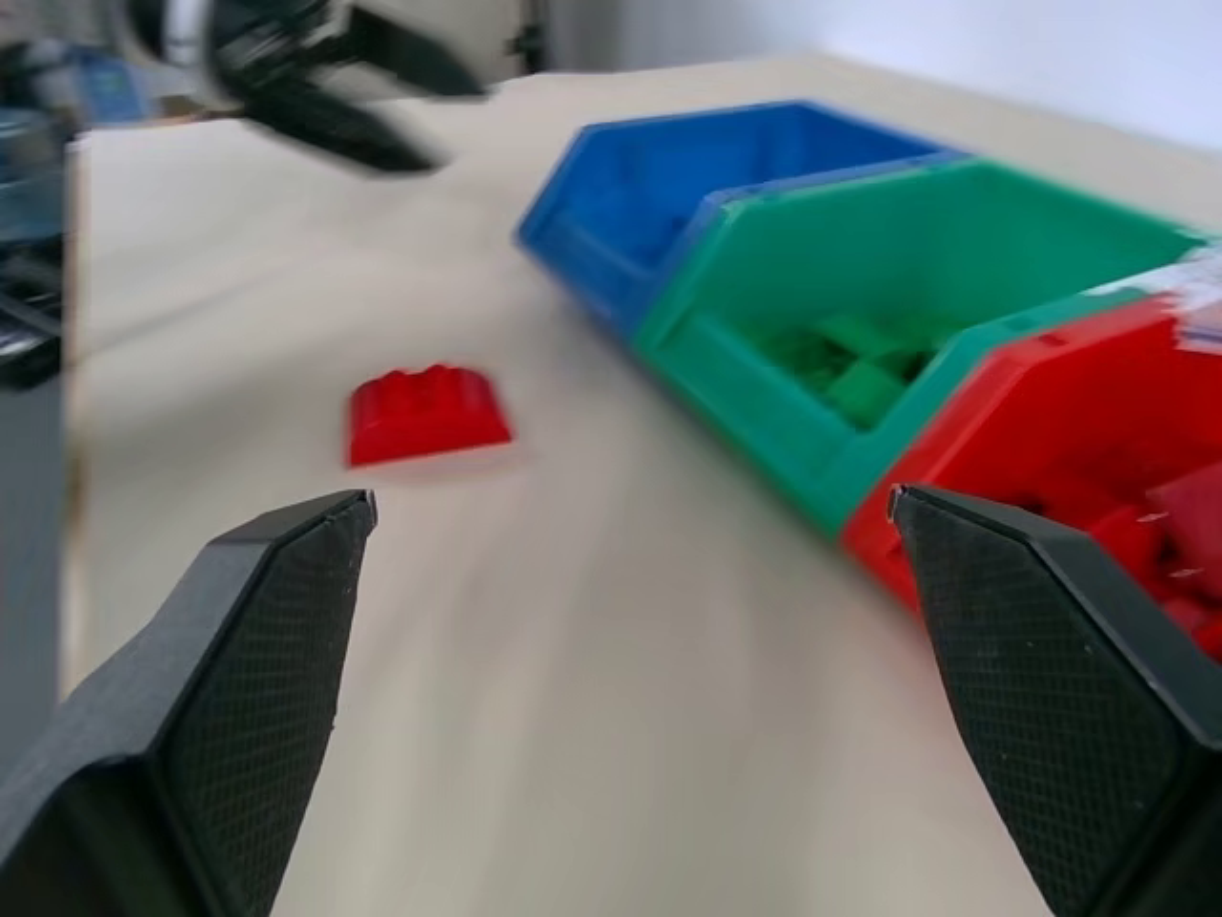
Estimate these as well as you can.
If you measured the red block located at (443, 409) with a tape, what would you get along its longest side?
(1) 2 inches
(2) 3 inches
Answer: (1) 2 inches
Work out which of the blue bin located at (634, 191) and the red block located at (443, 409) is closer to the camera.
(1) the red block
(2) the blue bin
Answer: (1) the red block
